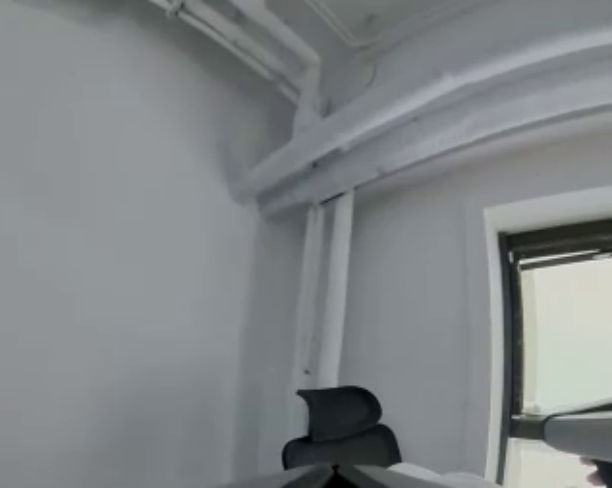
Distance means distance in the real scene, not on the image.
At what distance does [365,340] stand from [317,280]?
377 mm

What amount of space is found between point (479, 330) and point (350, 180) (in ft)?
2.880

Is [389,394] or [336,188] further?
[336,188]

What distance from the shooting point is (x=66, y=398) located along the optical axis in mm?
868

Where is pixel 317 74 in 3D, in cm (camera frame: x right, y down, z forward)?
(5.3, -96.8, 163.0)

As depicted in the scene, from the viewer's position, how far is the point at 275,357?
5.238 ft

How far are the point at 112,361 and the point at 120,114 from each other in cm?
116.3

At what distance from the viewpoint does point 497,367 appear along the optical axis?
36.65 inches

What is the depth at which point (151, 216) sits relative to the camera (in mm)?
1338

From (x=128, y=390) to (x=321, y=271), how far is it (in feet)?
3.428

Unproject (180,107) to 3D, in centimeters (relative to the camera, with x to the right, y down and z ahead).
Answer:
(-69.0, -78.4, 158.9)

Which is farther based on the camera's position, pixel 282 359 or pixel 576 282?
pixel 282 359

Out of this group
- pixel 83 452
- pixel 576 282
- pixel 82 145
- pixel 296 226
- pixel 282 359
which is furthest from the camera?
pixel 296 226

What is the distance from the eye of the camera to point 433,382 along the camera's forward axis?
39.36 inches

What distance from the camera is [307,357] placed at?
1270 mm

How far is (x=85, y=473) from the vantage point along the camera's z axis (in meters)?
0.793

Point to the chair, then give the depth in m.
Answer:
[342,429], 0.760 m

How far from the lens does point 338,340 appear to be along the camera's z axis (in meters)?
1.232
